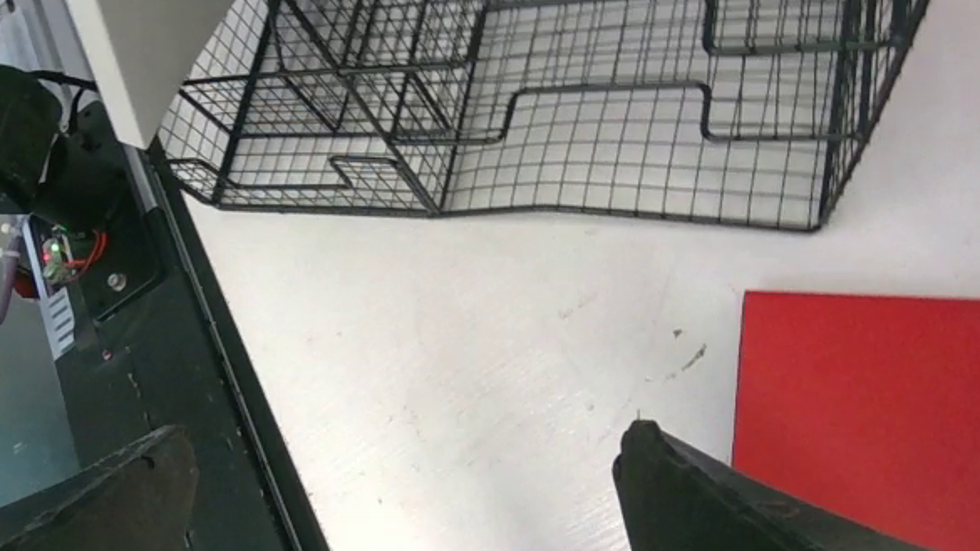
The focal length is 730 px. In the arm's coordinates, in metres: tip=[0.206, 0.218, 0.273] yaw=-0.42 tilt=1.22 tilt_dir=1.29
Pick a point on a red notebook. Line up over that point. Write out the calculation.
Red notebook: pixel (930, 406)
Spot straight below the gripper: (587, 531)
Error right in the image ≈ 0.157 m
Error up in the image ≈ 0.047 m
Image right, in the arm's axes = (cos(yaw), sin(yaw)) = (cos(-0.42), sin(-0.42)) = (0.913, -0.408)
Image up, in the arm's axes = (-sin(yaw), cos(yaw)) = (0.408, 0.913)
Move = error right · image right + error up · image up = 0.157 · (0.913, -0.408) + 0.047 · (0.408, 0.913) = (0.163, -0.021) m
Target = tip + move = (0.206, 0.218) + (0.163, -0.021) = (0.369, 0.197) m
Length of the move = √(0.163² + (-0.021)²) = 0.164 m
Lined up before the move (within 0.02 m)? 0.164 ≥ 0.02, so no
